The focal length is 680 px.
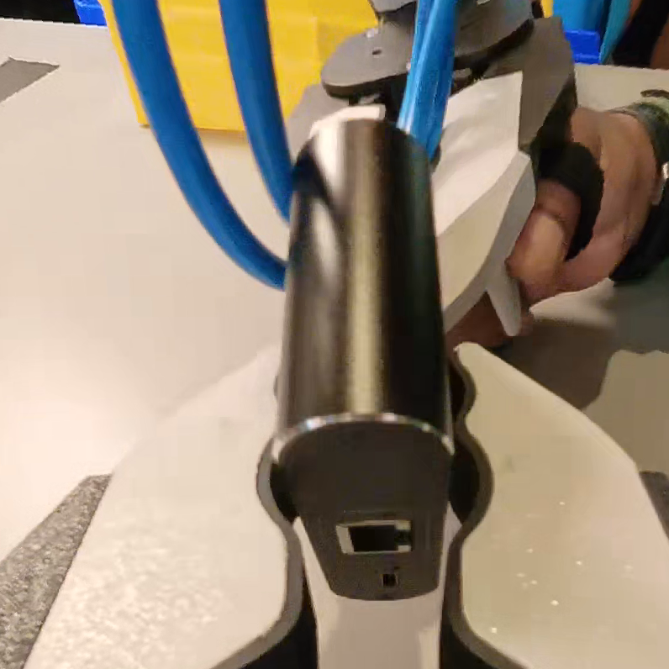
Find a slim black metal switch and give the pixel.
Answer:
[364, 298]

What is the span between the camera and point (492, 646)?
6.6 cm

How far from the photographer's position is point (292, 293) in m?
0.099

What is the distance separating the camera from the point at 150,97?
0.117 m

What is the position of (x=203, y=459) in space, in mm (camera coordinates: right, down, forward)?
(-18, 18, 96)

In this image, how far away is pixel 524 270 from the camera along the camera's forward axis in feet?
0.623

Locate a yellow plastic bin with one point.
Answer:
(202, 10)

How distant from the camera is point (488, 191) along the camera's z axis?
0.166 metres

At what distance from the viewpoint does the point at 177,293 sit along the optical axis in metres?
0.337

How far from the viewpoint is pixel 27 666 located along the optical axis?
6.7 cm

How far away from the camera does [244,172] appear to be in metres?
0.449

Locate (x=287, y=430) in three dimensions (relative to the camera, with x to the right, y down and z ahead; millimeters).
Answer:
(-6, 12, 84)
